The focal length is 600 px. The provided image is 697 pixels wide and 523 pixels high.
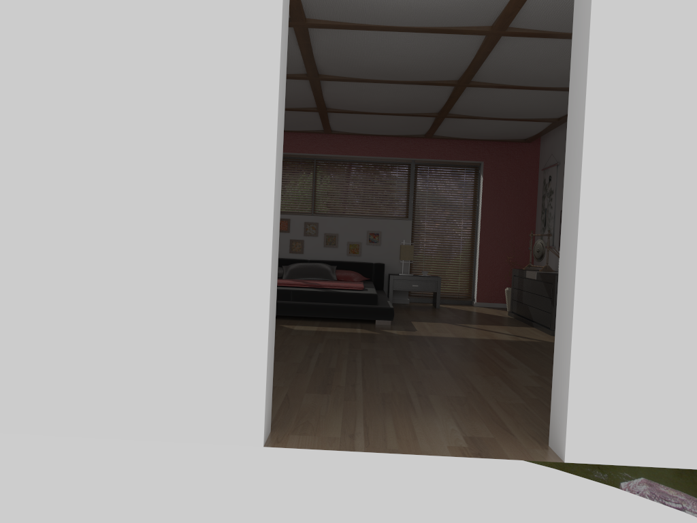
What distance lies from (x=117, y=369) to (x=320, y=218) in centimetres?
637

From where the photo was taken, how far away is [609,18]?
2.34 meters

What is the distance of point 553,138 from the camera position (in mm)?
8106

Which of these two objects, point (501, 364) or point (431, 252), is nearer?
point (501, 364)

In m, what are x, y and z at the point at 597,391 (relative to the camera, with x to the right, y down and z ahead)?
(0.99, 0.52, 2.39)

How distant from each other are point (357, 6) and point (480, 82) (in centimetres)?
213

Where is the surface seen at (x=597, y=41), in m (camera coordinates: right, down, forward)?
(0.97, -0.85, 2.35)

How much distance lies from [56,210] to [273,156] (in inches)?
35.1

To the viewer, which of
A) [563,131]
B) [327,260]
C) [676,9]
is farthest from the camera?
[327,260]

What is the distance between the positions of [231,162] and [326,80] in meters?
3.59

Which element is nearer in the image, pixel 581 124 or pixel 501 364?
pixel 581 124

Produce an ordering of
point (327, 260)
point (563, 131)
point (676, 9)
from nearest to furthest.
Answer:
point (676, 9)
point (563, 131)
point (327, 260)

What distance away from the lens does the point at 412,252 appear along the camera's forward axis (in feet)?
27.5

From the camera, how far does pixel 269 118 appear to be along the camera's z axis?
7.80ft

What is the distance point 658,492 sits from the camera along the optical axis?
13325 mm

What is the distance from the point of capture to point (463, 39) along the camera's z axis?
4.46 meters

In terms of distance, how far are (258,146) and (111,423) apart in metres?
1.25

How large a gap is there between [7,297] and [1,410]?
1.50ft

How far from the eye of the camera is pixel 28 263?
7.90 feet

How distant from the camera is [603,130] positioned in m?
2.36

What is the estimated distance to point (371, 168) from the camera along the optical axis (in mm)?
8911

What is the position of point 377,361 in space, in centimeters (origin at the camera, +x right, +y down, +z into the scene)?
(20, 71, 428)
